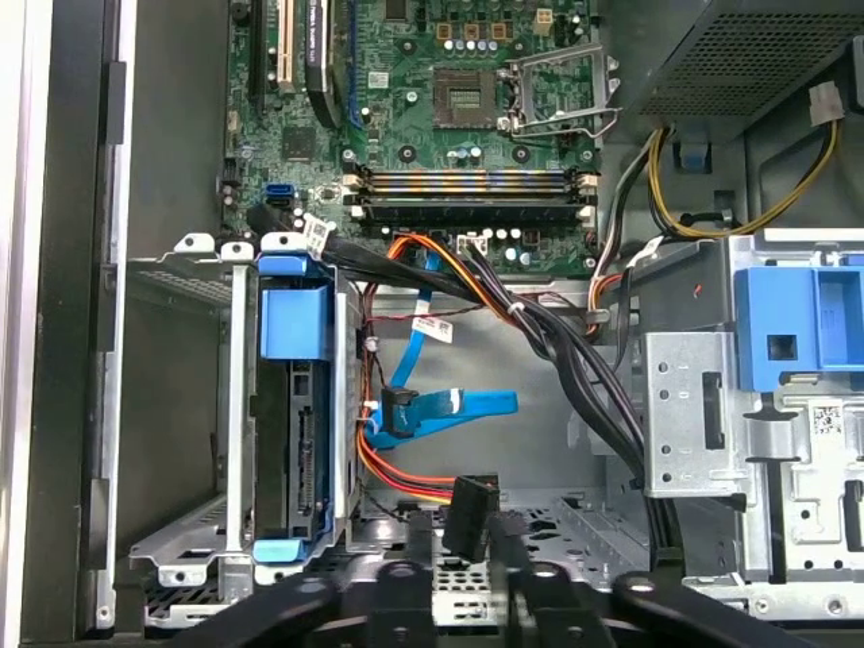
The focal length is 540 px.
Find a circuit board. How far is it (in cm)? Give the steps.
Location: (415, 53)
Endpoints: (227, 131), (589, 138)
Size in pixels = sqrt((589 - 227)^2 + (138 - 131)^2) = 362 px
Physical size: about 23.8 cm
Distance from the camera = focal length * physical size / size in pixels = 540 * 23.8 / 362 = 35.5 cm
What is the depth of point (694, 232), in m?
0.309
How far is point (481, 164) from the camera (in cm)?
35.2
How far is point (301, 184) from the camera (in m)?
0.349
